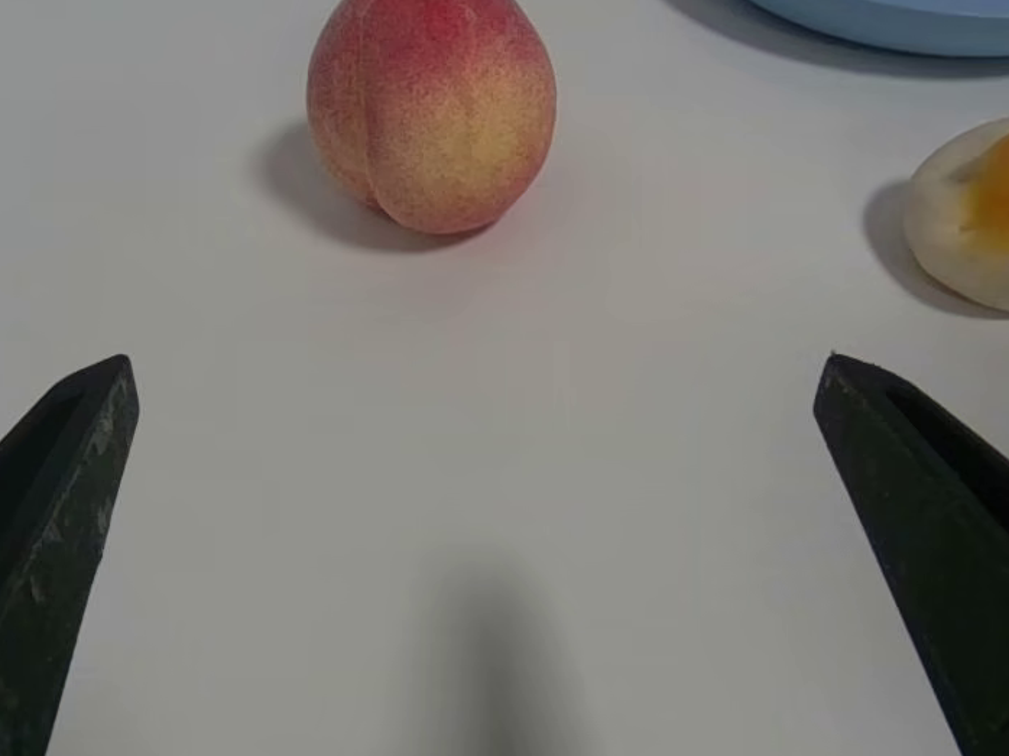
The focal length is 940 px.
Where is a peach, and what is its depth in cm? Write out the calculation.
Pixel: (430, 100)
Edge pixels: (331, 17), (537, 172)
Apparent span = √((537 - 331)² + (172 - 17)²) = 258 px
Actual span ≈ 7.0 cm
Distance = focal length · actual span / apparent span = 940 · 7.0 / 258 = 25.5 cm
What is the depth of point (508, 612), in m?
0.198
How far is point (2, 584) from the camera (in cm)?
8.1
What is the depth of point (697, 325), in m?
0.255
